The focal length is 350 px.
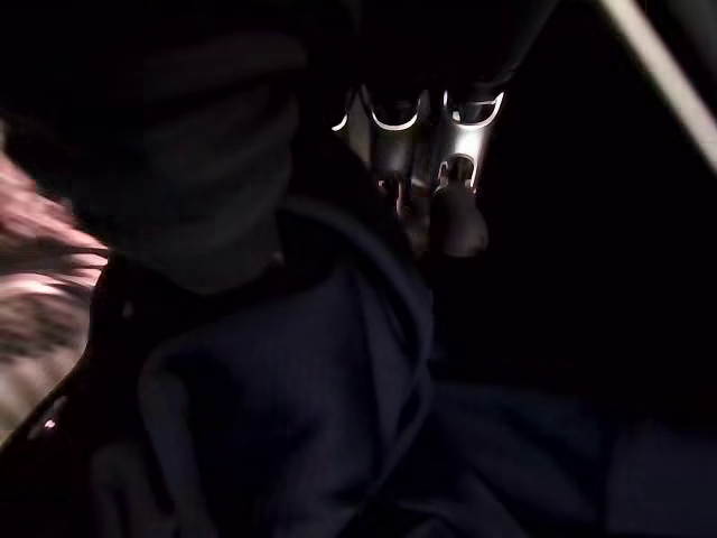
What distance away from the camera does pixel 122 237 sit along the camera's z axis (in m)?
0.059

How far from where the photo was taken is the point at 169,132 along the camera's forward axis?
49 millimetres

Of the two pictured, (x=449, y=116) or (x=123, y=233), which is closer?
(x=123, y=233)

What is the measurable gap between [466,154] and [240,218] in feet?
0.226

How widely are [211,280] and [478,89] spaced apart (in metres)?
0.069

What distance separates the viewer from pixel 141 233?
0.058 metres

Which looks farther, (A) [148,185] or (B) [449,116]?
(B) [449,116]

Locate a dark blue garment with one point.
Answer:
[292, 392]

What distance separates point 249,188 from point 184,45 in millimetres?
21

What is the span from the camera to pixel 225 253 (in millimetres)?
62

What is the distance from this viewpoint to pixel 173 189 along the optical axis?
0.175ft

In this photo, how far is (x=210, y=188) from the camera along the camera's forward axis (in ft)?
0.182

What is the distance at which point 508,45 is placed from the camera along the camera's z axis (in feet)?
0.215

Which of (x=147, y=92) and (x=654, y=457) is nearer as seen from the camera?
(x=147, y=92)

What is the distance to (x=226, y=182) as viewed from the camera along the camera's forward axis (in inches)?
2.23

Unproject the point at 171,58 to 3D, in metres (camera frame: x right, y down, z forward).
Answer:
(-0.022, -0.030, 0.046)

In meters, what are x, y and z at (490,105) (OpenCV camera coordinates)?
(0.034, -0.041, 0.081)
